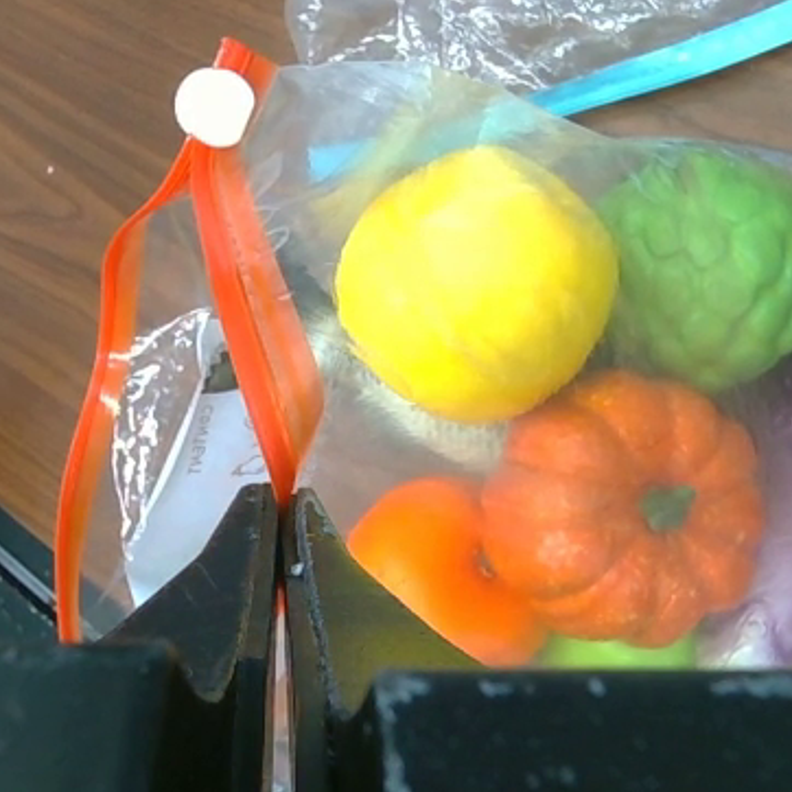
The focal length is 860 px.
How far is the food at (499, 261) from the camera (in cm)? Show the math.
Physical size ≈ 7.4 cm
Opposite edges: (383, 378), (571, 191)
Size in the image = sqrt((571 - 383)^2 + (378 - 191)^2) = 265 px
Distance = focal length * physical size / size in the image = 860 * 7.4 / 265 = 24.0 cm
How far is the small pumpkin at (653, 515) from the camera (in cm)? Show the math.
Physical size ≈ 7.8 cm
Opposite edges: (490, 479), (760, 539)
Size in the image = sqrt((760 - 490)^2 + (539 - 479)^2) = 277 px
Distance = focal length * physical size / size in the image = 860 * 7.8 / 277 = 24.2 cm
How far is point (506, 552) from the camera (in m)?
0.255
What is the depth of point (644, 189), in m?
0.262
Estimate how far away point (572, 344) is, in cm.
23.8
